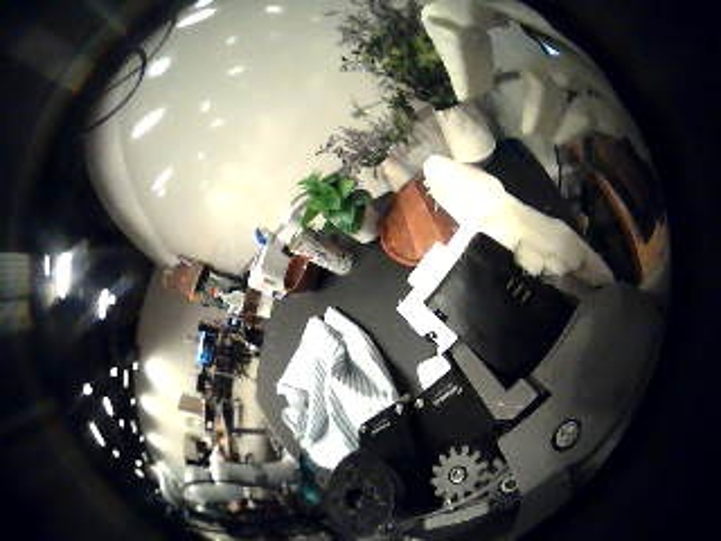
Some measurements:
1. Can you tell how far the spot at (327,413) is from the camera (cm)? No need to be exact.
roughly 31 cm
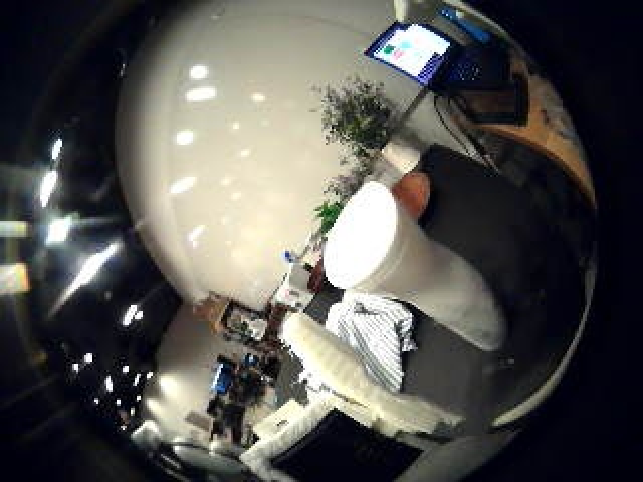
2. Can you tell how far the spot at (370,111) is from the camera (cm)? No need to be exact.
roughly 37 cm
